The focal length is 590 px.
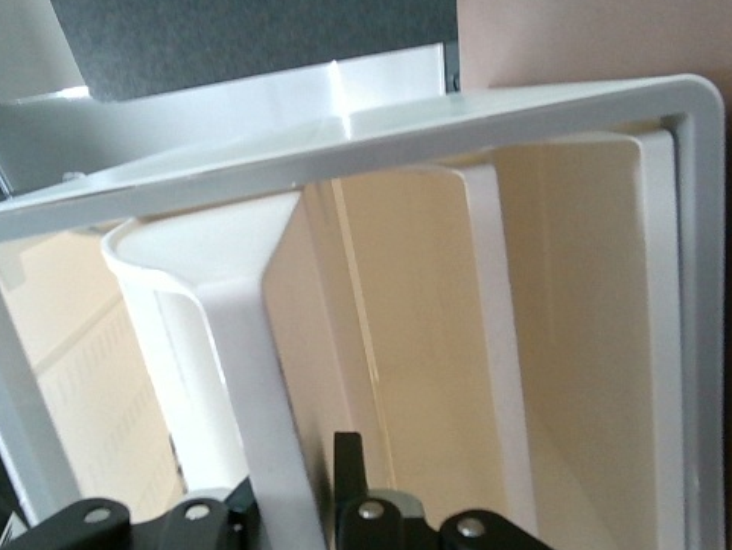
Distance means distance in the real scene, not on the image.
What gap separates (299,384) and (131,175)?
5.53 inches

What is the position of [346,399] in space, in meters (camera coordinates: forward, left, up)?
(0.205, 0.007, -0.043)

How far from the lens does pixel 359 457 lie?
0.456 ft

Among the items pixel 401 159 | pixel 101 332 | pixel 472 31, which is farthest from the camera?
pixel 472 31

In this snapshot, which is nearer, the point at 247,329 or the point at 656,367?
the point at 247,329

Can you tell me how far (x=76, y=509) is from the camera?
114 millimetres

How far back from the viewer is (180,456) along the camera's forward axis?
229mm

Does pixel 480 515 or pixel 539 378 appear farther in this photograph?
pixel 539 378

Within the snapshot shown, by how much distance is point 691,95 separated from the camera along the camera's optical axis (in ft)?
0.67

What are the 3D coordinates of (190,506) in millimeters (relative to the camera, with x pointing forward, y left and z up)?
(120, 36, -47)

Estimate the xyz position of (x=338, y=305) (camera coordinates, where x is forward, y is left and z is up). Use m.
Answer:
(0.236, 0.011, -0.012)

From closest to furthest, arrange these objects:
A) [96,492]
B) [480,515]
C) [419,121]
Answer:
[480,515] < [419,121] < [96,492]

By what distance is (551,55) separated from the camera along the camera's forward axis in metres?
0.37

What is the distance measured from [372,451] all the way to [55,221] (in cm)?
16.1

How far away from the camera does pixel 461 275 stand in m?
0.25

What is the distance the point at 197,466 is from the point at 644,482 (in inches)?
7.96

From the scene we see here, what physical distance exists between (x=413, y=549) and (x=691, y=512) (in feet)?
0.70

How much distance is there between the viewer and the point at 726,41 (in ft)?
0.67

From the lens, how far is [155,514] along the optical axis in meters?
0.32

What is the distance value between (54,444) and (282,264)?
17.2 centimetres

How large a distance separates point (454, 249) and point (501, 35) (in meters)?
0.29

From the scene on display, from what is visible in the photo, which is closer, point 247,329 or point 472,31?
point 247,329

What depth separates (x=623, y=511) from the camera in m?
0.30
